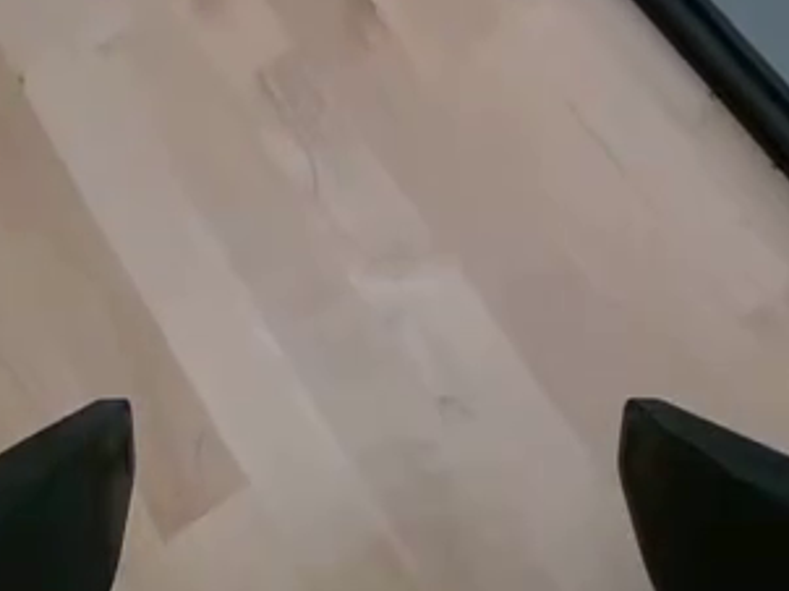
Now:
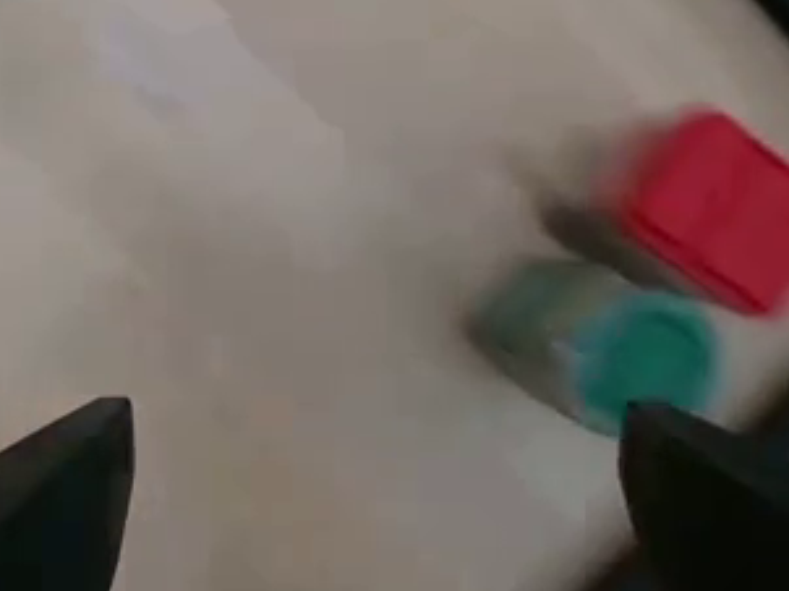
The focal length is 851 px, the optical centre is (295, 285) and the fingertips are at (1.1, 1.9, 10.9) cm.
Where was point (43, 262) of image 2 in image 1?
[322, 512]
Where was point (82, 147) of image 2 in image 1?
[377, 428]
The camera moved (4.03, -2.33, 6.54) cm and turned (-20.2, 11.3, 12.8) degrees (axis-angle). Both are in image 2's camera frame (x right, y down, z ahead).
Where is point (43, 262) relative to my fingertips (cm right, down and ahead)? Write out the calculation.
In image 1: (322, 512)
Lens distortion: small
With the camera's turn undone = (322, 512) rotated by (20.2, -11.3, -12.8) degrees = (170, 216)
Disparity in x = 170 - 43 = 127 px
Pixels from centre = 170 - 295 = -125 px
Depth = (focal length * move right - pixels from centre * move ahead) / disparity = (851 * 4.03 - (-125) * 6.54) / 127 = (3429.53 - (-817.5)) / 127 = 4247.03 / 127 = 33.4 cm
Right of the camera = (x - centre x) * depth / focal length = (43 - 295) * 33.4 / 851 = -9.9 cm
Down from the camera = (y - centre y) * depth / focal length = (262 - 285) * 33.4 / 851 = -0.9 cm
From the fingertips = (right, down, depth) - fingertips = (-9.9, -0.9, 33.4) - (1.1, 1.9, 10.9) = (-11.0, -2.8, 22.5) cm
Between the fingers? no
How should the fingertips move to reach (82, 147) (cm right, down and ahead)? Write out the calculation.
In image 1: (377, 428)
Lens distortion: small
With the camera's turn undone = (377, 428) rotated by (20.2, -11.3, -12.8) degrees = (204, 123)
Disparity in x = 204 - 82 = 122 px
Pixels from centre = 204 - 295 = -91 px
Depth = (focal length * move right - pixels from centre * move ahead) / disparity = (851 * 4.03 - (-91) * 6.54) / 122 = (3429.53 - (-595.14)) / 122 = 4024.67 / 122 = 33.0 cm
Right of the camera = (x - centre x) * depth / focal length = (82 - 295) * 33.0 / 851 = -8.3 cm
Down from the camera = (y - centre y) * depth / focal length = (147 - 285) * 33.0 / 851 = -5.4 cm
From the fingertips = (right, down, depth) - fingertips = (-8.3, -5.4, 33.0) - (1.1, 1.9, 10.9) = (-9.4, -7.3, 22.1) cm
Between the fingers? no
